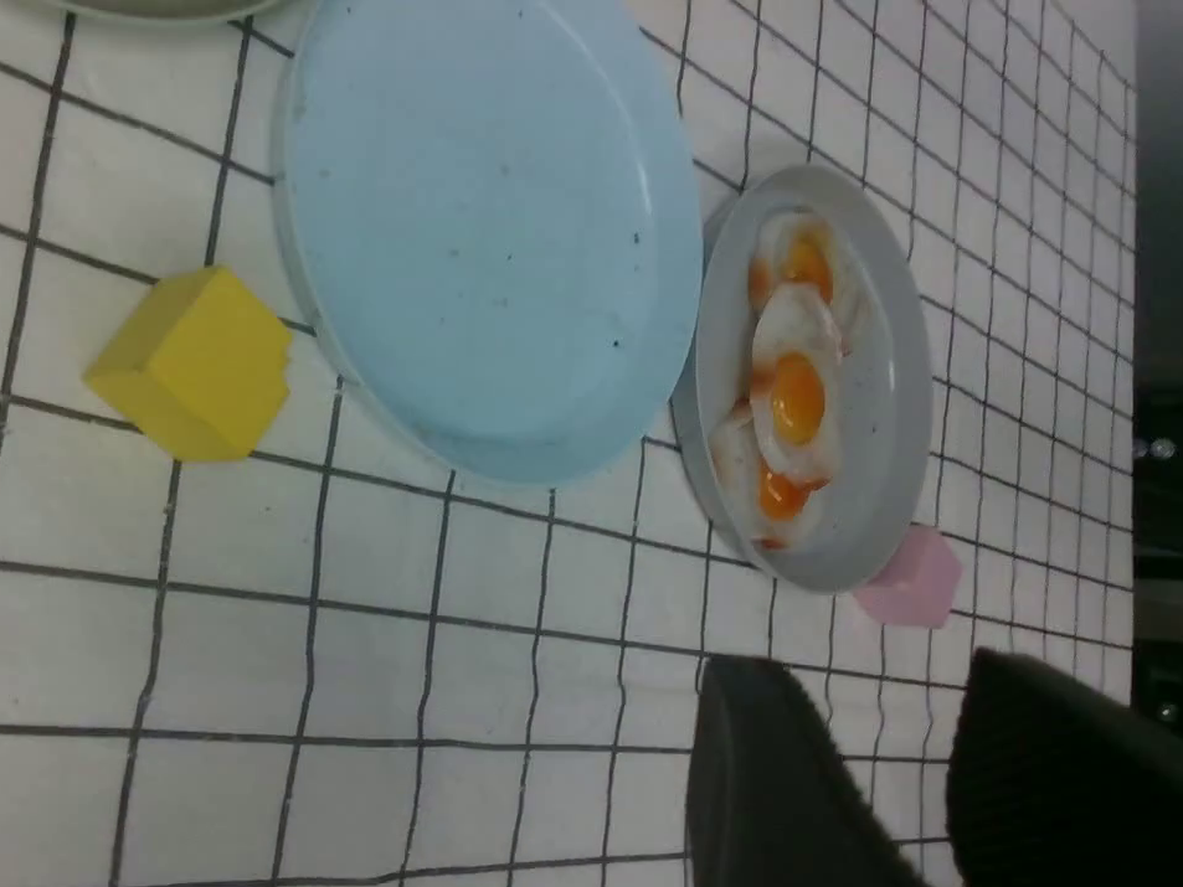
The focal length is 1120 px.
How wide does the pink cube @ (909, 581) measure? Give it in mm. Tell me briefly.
That'd be about 47 mm.
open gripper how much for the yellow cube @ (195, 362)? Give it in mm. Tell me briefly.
Roughly 46 mm.
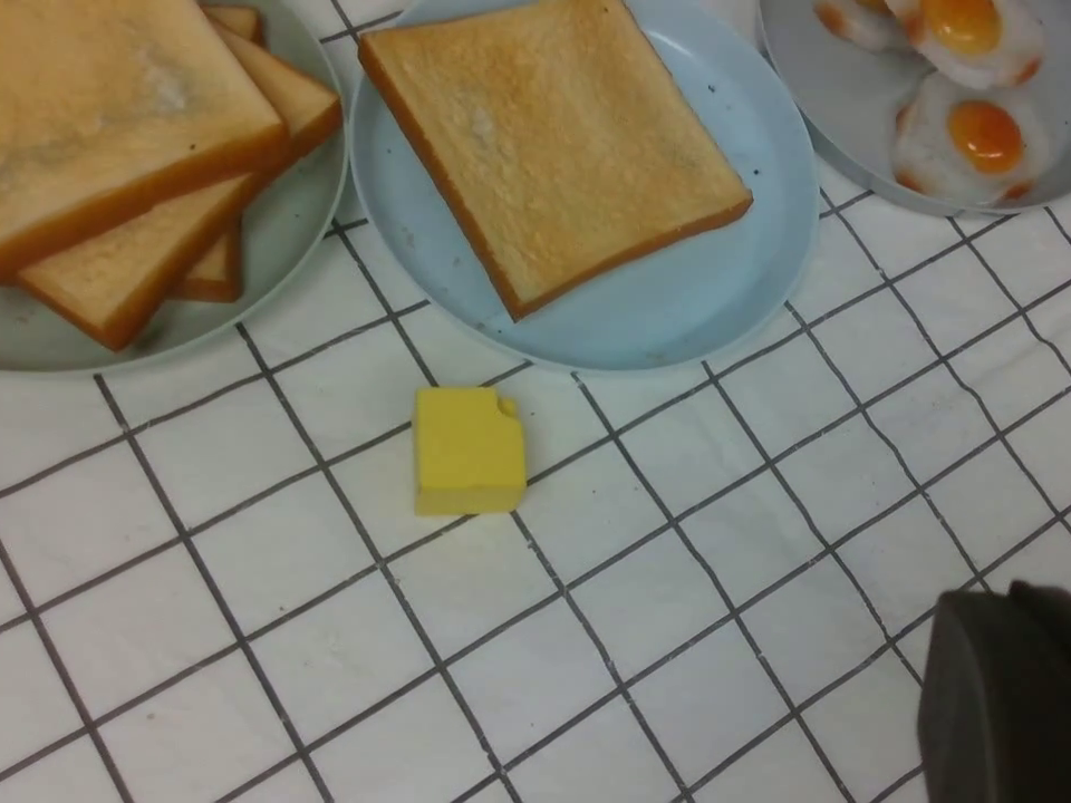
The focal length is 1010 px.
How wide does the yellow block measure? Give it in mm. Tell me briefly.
That'd be about 36 mm.
